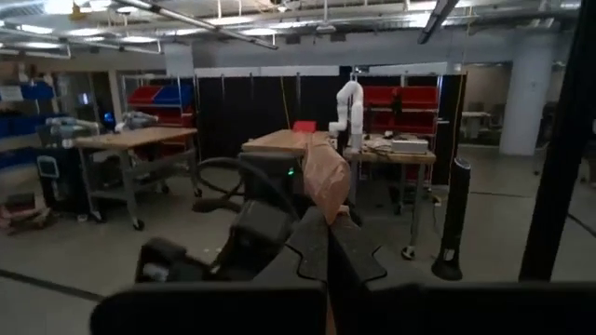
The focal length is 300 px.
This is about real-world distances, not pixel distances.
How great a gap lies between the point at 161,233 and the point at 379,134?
276.9 centimetres

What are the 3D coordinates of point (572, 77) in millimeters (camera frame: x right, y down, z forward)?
(420, -143, 460)

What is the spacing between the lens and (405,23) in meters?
4.843

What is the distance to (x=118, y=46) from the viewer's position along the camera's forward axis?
5717 mm

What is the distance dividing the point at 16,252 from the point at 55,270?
0.654m

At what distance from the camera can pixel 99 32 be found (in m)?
5.244

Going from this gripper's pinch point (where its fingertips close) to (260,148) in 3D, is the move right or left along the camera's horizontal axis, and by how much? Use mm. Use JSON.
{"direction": "left", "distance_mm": 409}

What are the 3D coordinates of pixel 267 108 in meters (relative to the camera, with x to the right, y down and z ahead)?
(-0.535, -1.028, 5.015)

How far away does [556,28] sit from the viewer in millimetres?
5322

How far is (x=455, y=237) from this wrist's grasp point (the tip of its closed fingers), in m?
2.717

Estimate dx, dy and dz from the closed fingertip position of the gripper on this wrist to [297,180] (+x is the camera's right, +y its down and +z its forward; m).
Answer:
(-0.012, -0.009, 0.175)

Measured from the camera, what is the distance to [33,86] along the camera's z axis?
482.6 cm

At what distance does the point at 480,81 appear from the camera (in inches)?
234.70

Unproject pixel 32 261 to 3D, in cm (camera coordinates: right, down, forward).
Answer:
(-251.0, 85.3, 279.3)

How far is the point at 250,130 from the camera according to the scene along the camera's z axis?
5.157 meters

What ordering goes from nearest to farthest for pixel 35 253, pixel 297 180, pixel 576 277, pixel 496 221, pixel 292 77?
pixel 297 180 < pixel 576 277 < pixel 35 253 < pixel 496 221 < pixel 292 77

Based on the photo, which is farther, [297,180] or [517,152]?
[517,152]

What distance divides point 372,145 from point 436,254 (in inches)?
47.24

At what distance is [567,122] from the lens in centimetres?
47.8

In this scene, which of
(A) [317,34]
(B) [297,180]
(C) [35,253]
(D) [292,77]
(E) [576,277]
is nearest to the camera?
(B) [297,180]

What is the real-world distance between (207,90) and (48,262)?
334.8 cm

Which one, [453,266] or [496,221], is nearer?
[453,266]

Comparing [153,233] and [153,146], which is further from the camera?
[153,146]

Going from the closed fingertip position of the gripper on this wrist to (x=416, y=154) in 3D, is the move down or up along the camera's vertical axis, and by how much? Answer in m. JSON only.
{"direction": "up", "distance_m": 0.148}

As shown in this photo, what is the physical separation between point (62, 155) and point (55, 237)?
0.922m

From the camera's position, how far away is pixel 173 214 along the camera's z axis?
3812 millimetres

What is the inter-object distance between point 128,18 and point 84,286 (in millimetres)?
4598
